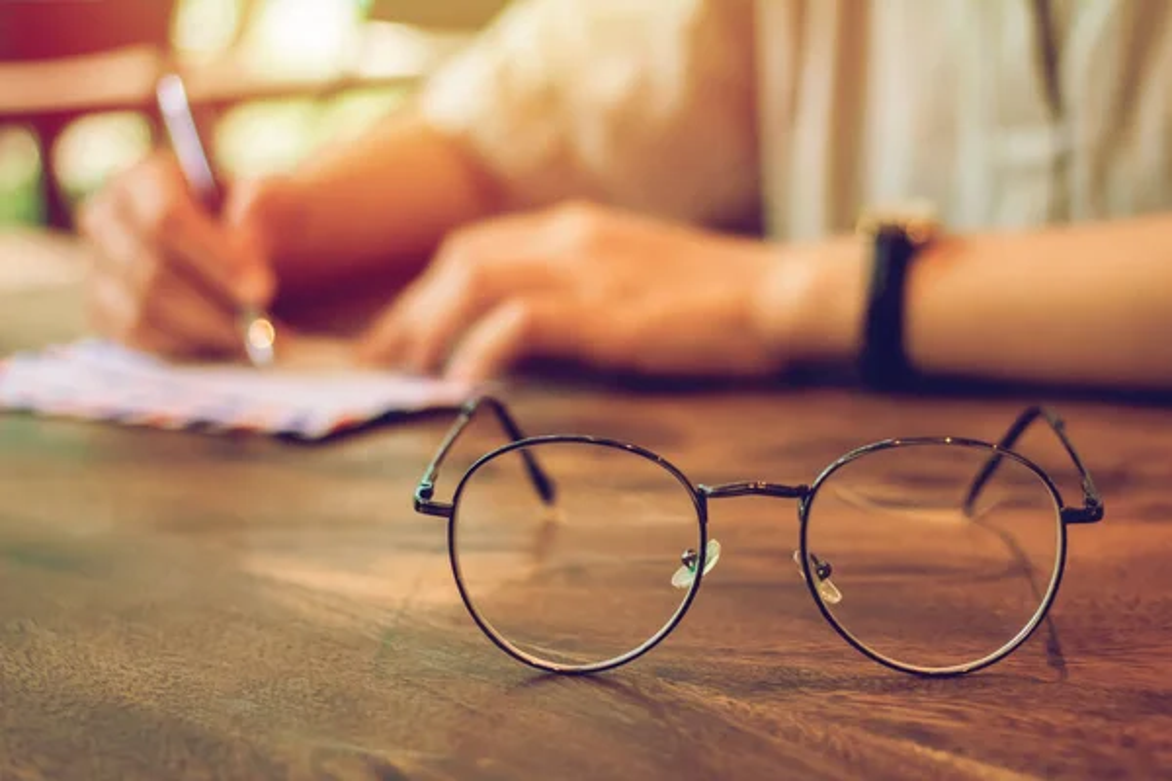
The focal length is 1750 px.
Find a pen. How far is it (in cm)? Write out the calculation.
Location: (209, 198)
Endpoints: (163, 77), (268, 362)
Apparent span = √((268 - 163)² + (362 - 77)²) = 304 px
True span ≈ 11.2 cm
Distance from the camera = focal length × true span / apparent span = 1750 × 11.2 / 304 = 64.5 cm
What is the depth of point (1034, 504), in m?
0.42
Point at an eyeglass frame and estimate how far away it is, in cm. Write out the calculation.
Location: (760, 489)
Endpoints: (415, 506), (1100, 518)
Apparent span = √((1100 - 415)² + (518 - 506)²) = 685 px
True span ≈ 14.4 cm
Distance from the camera = focal length × true span / apparent span = 1750 × 14.4 / 685 = 36.8 cm
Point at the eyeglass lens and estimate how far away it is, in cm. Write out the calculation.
Location: (934, 553)
Endpoints: (805, 539), (1059, 567)
Apparent span = √((1059 - 805)² + (567 - 539)²) = 256 px
True span ≈ 5.7 cm
Distance from the camera = focal length × true span / apparent span = 1750 × 5.7 / 256 = 39.0 cm
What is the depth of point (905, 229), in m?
0.53
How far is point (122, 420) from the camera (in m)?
0.52
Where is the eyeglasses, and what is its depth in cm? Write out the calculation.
Location: (854, 555)
Endpoints: (450, 543), (1094, 520)
Apparent span = √((1094 - 450)² + (543 - 520)²) = 644 px
True span ≈ 14.5 cm
Distance from the camera = focal length × true span / apparent span = 1750 × 14.5 / 644 = 39.4 cm
